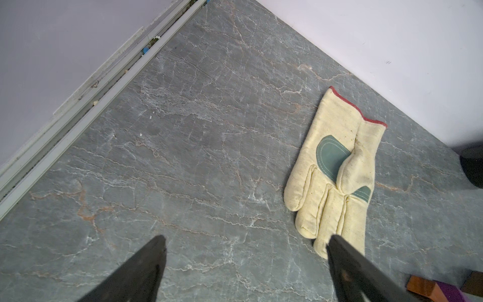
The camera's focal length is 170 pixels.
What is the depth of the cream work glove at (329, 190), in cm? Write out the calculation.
Actual size ≈ 24.7 cm
Opposite edges: (318, 253), (346, 99)
Size in the image = √((346 − 318)² + (253 − 99)²) = 157 px
Depth = focal length × actual size / size in the image = 170 × 24.7 / 157 = 26.7 cm
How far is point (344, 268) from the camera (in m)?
0.080
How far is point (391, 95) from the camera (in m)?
0.380
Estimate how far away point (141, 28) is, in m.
0.282
